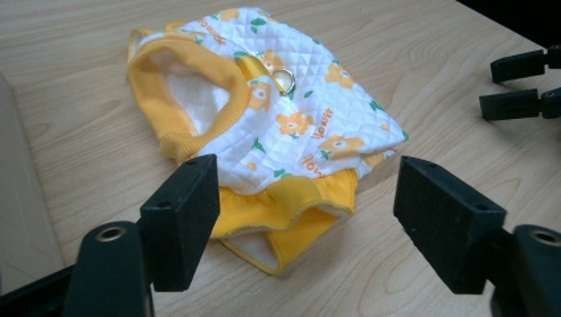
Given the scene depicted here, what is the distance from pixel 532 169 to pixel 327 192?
18.8 cm

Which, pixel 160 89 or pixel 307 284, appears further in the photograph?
pixel 160 89

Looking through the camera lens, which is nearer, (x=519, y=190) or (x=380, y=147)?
(x=380, y=147)

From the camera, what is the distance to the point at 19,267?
0.337 ft

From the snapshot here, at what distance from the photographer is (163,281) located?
2.69 inches

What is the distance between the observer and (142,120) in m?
0.219

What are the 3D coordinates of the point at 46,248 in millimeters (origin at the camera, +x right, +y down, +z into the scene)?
(-115, 44, 140)

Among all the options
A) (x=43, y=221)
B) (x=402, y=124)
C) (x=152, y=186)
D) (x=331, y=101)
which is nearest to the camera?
(x=43, y=221)

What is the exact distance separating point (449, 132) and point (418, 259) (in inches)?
4.88

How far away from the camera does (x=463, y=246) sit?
0.066m

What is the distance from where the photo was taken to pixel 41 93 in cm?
22.4

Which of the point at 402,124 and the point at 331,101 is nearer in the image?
the point at 331,101

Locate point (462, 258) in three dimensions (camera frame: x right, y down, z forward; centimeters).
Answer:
(4.2, 2.3, 6.7)

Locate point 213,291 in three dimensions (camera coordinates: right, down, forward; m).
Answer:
(-0.036, 0.072, 0.155)

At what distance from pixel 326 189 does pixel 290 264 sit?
49 millimetres

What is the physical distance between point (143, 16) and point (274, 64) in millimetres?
163

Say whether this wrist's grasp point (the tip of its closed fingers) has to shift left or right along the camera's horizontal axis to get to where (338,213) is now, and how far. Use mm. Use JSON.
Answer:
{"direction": "right", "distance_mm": 23}

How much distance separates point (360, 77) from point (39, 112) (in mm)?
270

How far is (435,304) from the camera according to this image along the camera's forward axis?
16.4 cm

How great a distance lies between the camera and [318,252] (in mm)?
174

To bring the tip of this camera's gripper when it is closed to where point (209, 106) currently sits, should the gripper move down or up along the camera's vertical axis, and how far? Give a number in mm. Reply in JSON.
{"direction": "up", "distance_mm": 45}

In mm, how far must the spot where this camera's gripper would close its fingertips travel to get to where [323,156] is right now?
70

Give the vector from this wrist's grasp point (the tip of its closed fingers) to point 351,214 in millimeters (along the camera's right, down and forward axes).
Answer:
(30, 24, 48)

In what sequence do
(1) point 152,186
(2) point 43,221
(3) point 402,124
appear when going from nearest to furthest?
1. (2) point 43,221
2. (1) point 152,186
3. (3) point 402,124

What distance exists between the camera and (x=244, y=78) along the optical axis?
20.1 cm

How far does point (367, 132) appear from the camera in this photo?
197 millimetres

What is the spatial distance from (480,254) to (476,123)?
0.239 meters
